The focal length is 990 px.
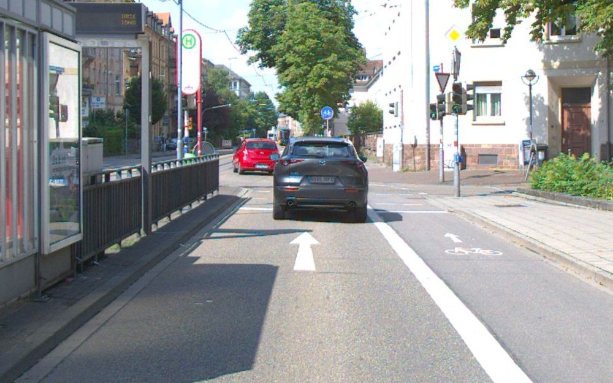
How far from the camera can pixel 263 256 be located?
42.6 ft

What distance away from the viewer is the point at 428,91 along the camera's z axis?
40347 mm

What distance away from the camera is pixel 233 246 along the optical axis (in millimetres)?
14153

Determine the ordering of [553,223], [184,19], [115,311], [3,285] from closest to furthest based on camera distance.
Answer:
[3,285], [115,311], [553,223], [184,19]

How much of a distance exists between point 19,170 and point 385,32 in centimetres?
4343

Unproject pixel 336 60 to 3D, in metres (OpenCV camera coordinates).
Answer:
(2.08, -8.72, 68.49)

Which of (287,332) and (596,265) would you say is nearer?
(287,332)

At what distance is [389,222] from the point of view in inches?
738

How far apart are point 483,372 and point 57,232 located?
429 cm

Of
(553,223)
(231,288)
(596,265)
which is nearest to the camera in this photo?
(231,288)

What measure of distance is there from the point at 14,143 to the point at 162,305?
77.0 inches

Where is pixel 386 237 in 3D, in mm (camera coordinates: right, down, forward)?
(1265, 691, 15610)

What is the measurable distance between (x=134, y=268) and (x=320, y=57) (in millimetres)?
59131

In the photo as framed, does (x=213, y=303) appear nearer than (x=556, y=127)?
Yes

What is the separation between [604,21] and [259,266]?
452 inches

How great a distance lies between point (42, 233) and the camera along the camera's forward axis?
868cm

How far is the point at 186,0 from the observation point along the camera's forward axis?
18944 mm

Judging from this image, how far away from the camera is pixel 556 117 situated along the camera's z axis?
38878 millimetres

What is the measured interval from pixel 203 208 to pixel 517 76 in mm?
22475

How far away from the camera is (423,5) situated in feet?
132

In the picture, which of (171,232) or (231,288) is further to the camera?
(171,232)

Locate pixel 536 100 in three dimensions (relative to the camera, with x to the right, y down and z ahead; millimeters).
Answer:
(9097, -3427, 38684)

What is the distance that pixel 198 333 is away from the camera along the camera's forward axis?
7841 mm
